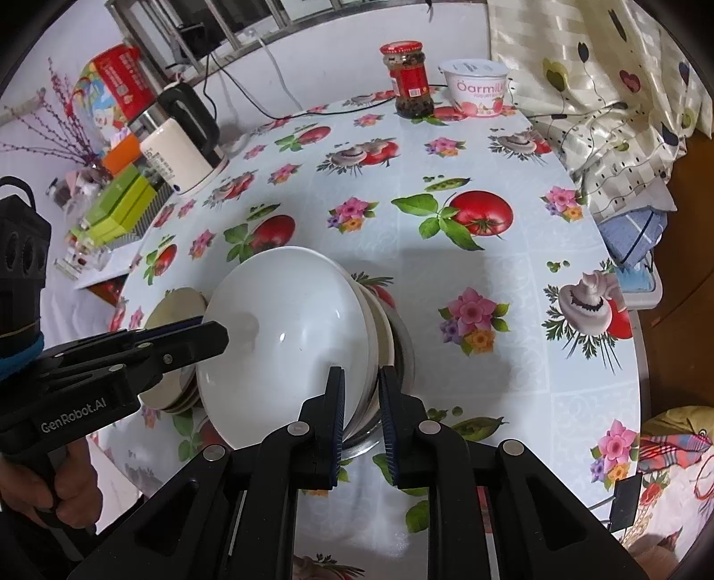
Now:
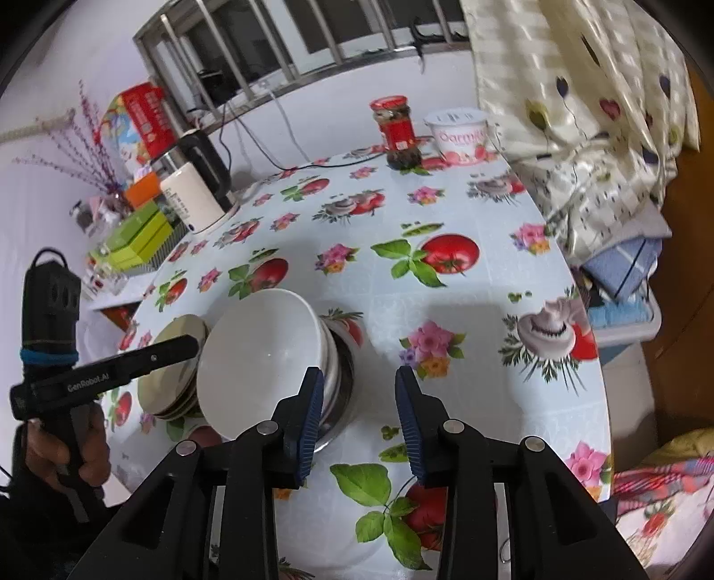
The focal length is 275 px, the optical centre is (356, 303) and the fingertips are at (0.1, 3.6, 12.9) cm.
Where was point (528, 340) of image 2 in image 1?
[569, 314]
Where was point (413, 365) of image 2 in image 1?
[456, 340]
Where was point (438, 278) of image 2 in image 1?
[473, 239]
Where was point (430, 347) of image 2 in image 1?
[474, 319]
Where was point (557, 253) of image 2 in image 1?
[591, 222]
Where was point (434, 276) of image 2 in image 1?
[469, 237]
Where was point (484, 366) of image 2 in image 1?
[530, 341]
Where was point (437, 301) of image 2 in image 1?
[474, 266]
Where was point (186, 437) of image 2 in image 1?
[198, 432]
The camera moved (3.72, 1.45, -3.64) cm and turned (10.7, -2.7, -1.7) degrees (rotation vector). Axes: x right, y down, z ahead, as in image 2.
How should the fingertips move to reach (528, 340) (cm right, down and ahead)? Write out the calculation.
Same point in image 1: (569, 314)
Lens distortion: too large to triangulate
Depth ~ 20.1 cm
Right of the camera ~ 14.8 cm
Down from the camera ~ 3.2 cm
Offset = (right, down, depth) - fingertips = (14.8, 3.2, 20.1) - (0.1, 3.6, 12.9) = (14.7, -0.4, 7.2) cm
Is that point where the fingertips would close? no
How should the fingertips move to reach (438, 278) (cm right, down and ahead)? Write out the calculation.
Same point in image 1: (473, 239)
Lens distortion: too large to triangulate
Depth ~ 27.6 cm
Right of the camera ~ 8.5 cm
Down from the camera ~ -2.6 cm
Offset = (right, down, depth) - fingertips = (8.5, -2.6, 27.6) - (0.1, 3.6, 12.9) = (8.4, -6.2, 14.7) cm
Is that point where the fingertips would close? no
